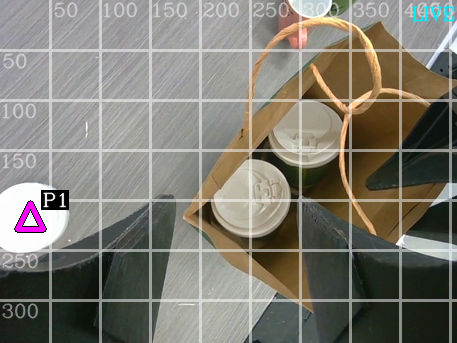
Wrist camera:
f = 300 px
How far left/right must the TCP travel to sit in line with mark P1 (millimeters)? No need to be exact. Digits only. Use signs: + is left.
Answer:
266
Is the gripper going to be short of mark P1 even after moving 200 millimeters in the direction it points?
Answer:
no
